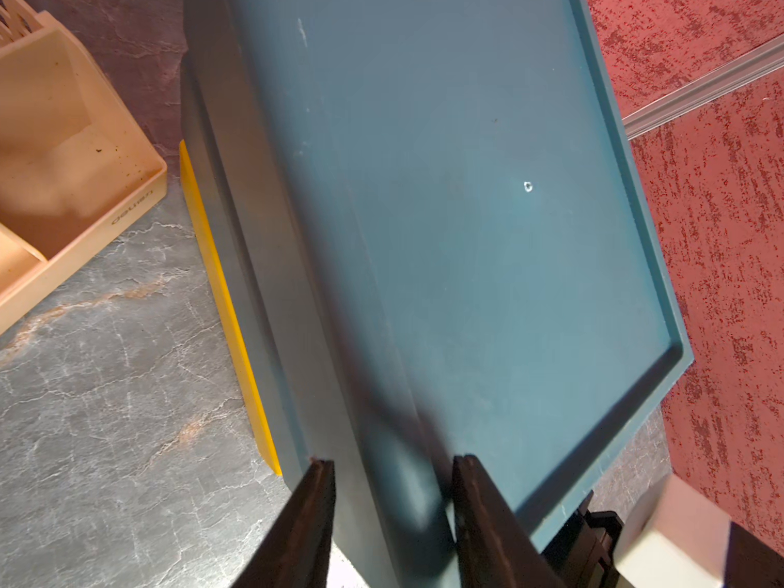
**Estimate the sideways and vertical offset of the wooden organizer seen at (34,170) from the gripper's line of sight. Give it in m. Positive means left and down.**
[0.230, -0.045]

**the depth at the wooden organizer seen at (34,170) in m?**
0.222

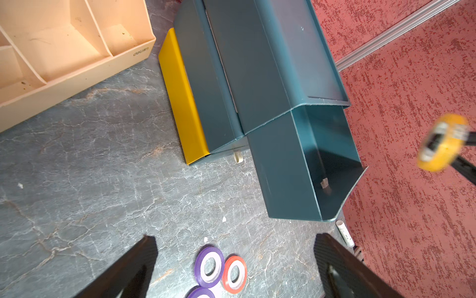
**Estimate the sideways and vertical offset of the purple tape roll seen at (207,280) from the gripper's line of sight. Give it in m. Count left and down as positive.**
[0.045, 0.207]

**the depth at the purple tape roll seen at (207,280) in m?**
0.264

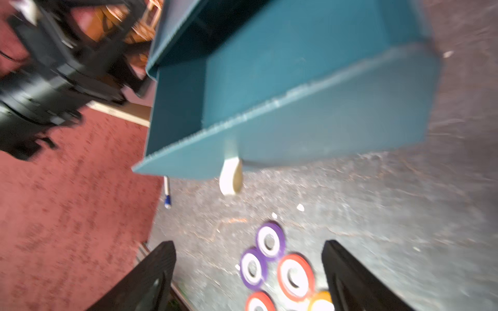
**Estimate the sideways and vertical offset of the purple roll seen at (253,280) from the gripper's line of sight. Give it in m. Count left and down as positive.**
[-0.011, 0.216]

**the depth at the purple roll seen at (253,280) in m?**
0.287

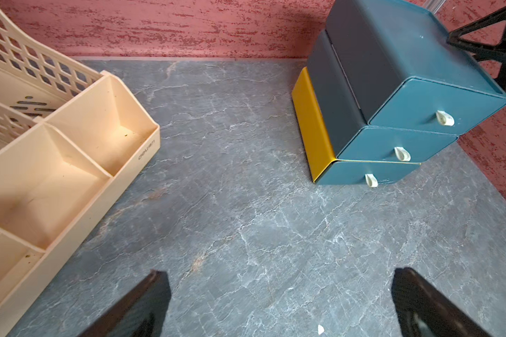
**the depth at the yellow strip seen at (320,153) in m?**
0.380

